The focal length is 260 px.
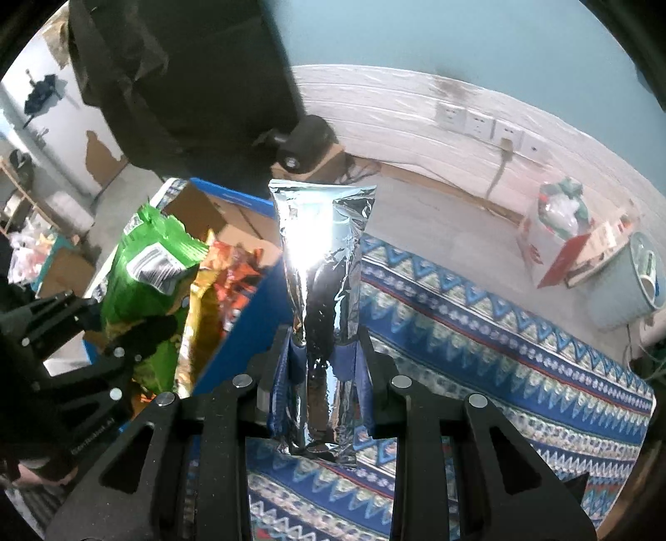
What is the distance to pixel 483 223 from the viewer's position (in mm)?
719

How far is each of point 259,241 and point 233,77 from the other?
0.575 metres

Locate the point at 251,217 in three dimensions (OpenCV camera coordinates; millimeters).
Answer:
(-94, -68, 328)

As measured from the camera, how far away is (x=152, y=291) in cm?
11.3

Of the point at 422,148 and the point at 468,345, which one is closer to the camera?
the point at 468,345

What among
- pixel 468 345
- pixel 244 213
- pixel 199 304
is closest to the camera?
pixel 199 304

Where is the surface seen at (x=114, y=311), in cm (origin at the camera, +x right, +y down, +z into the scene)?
(-12.0, 2.4, 11.1)

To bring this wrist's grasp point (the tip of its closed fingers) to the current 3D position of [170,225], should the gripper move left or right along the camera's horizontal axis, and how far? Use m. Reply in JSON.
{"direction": "left", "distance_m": 0.083}

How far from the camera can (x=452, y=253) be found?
698 millimetres

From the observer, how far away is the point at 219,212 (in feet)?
1.285

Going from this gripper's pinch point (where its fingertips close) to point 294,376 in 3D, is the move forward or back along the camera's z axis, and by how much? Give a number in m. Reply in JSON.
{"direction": "back", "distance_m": 0.026}

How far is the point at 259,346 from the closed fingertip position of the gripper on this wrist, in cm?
14.3

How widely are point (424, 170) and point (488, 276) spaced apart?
42.4 cm

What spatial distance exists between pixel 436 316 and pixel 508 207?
693mm

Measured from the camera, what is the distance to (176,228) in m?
0.117

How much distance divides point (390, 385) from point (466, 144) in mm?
786

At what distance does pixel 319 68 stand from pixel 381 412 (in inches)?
36.19

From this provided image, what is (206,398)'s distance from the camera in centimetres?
7.2

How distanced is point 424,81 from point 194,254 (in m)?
0.736

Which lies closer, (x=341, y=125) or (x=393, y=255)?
(x=393, y=255)

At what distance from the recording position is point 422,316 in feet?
0.903

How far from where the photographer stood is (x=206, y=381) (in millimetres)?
192

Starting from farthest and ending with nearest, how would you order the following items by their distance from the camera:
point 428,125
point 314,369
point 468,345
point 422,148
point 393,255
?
point 422,148
point 428,125
point 393,255
point 468,345
point 314,369

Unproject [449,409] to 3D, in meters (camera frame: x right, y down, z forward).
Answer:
(0.039, 0.044, 0.064)

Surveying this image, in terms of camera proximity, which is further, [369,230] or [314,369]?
[369,230]

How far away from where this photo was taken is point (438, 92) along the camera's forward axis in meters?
0.527

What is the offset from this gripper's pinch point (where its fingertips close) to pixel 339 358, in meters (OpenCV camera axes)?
(0.006, -0.001, -0.029)
